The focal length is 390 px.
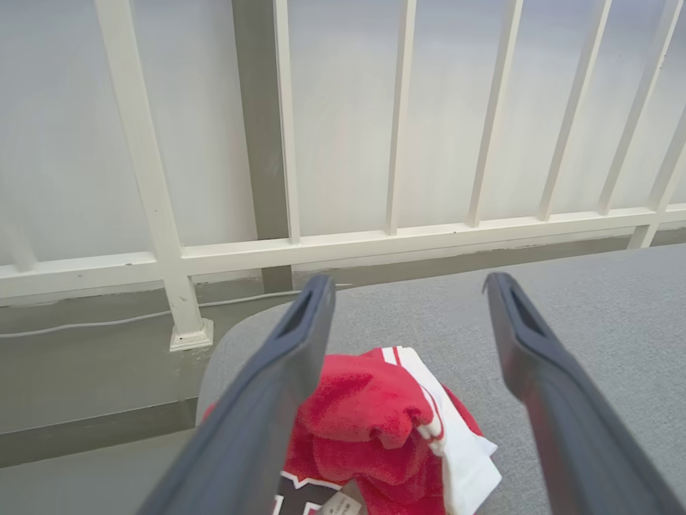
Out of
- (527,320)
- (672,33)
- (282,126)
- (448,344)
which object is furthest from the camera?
(672,33)

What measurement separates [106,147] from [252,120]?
0.294m

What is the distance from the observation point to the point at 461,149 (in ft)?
3.236

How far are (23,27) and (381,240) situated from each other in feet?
2.347

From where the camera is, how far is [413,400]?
17.3cm

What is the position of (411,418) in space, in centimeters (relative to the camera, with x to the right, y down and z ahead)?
(3.2, 7.4, 17.4)

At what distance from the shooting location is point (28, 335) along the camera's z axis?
2.420 ft

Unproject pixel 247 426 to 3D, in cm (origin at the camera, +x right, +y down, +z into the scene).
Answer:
(-1.7, 3.0, 7.1)

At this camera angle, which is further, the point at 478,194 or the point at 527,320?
the point at 478,194

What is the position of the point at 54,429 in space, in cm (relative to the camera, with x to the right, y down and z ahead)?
(-42.5, 25.5, 61.3)

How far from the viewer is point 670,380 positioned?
0.288 m

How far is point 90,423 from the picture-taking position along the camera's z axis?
0.614 m

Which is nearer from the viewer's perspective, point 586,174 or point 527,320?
point 527,320

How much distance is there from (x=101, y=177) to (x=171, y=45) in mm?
302

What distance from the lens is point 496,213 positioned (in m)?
1.085

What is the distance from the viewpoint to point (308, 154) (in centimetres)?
90.7

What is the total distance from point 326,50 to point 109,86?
416 millimetres

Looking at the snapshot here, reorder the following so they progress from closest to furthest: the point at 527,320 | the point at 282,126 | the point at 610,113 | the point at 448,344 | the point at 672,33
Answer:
the point at 527,320
the point at 448,344
the point at 282,126
the point at 672,33
the point at 610,113

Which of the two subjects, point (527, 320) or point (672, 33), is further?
point (672, 33)

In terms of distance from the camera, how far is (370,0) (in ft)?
2.475

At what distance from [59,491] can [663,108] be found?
1.379 metres

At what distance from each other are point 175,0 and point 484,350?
31.12 inches

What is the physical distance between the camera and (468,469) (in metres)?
0.191
